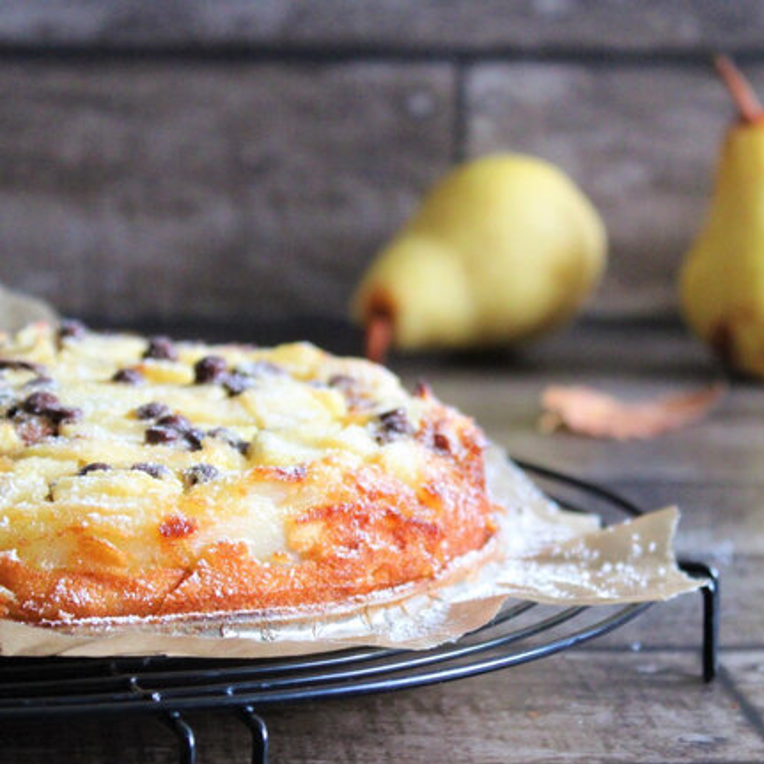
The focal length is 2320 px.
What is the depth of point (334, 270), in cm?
94.1
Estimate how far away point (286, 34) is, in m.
0.905
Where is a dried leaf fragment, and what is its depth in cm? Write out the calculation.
Position in the image: (623, 413)
Opposite edges: (541, 417), (711, 408)
Size in the image = √((711 − 541)² + (417 − 408)²) = 170 px
Physical size ≈ 5.5 cm
Distance from the camera = focal length × physical size / size in the image = 2320 × 5.5 / 170 = 75.1 cm
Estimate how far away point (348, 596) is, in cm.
47.9
